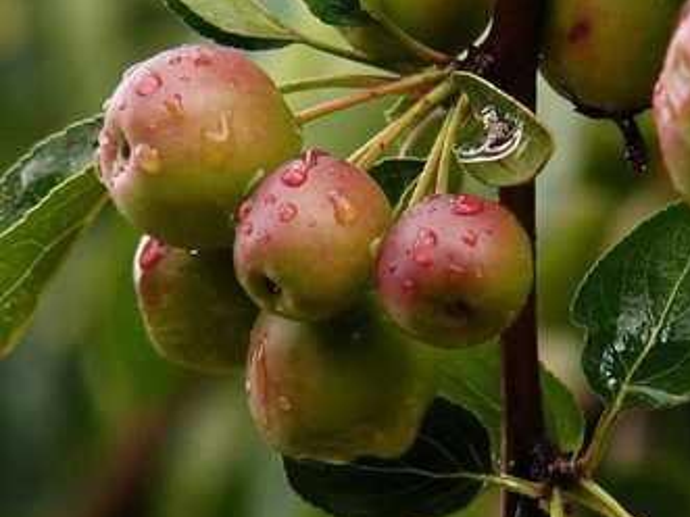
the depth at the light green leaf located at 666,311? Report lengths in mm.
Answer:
Estimated at 597 mm.
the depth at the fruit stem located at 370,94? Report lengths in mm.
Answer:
Estimated at 571 mm.
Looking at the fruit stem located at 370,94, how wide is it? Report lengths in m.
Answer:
0.002 m or so.
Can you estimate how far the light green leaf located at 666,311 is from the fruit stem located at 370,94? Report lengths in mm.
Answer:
Close to 62 mm.
